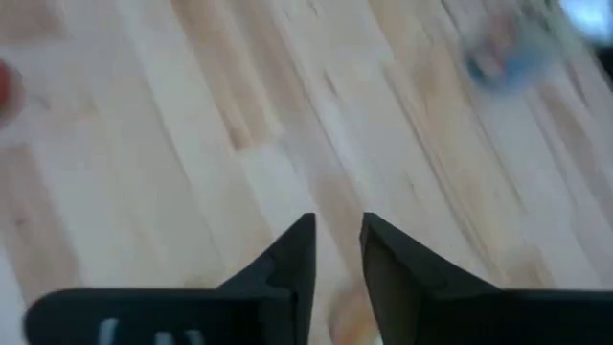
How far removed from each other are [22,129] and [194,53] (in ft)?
0.454

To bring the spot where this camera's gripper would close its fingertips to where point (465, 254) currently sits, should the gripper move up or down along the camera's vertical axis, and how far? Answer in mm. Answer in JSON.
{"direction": "down", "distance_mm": 53}

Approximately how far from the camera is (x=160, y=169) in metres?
0.242

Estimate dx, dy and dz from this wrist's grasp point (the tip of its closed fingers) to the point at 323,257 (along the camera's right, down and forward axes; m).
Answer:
(0.001, 0.048, 0.148)

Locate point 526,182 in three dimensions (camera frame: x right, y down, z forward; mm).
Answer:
(217, 6, 308)

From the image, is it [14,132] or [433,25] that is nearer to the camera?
[14,132]

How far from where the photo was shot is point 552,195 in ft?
1.022

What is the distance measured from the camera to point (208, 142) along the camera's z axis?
0.253m

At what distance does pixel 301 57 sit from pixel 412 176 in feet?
0.483

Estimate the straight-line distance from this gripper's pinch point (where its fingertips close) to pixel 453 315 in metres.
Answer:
0.060

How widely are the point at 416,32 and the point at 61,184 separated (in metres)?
0.336

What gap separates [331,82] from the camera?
283mm

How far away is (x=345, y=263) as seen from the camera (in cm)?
25.9

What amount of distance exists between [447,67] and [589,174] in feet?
0.624

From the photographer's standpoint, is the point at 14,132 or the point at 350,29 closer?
the point at 14,132

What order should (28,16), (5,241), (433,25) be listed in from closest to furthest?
(5,241) → (28,16) → (433,25)

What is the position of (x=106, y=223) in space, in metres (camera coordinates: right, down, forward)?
(-0.149, 0.035, 0.229)

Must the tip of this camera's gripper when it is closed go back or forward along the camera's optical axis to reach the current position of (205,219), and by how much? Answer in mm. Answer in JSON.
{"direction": "forward", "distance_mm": 134}

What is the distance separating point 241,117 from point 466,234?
0.228 meters

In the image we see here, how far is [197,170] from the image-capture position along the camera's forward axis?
0.812 feet

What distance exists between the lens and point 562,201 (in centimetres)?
31.3

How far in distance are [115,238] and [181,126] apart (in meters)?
0.098

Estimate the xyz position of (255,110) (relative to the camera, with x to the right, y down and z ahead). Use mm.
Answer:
(-45, -56, 264)

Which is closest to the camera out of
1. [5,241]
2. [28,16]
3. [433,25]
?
[5,241]

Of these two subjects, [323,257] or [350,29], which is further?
[350,29]

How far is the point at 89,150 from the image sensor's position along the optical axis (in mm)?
234

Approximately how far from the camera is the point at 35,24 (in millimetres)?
240
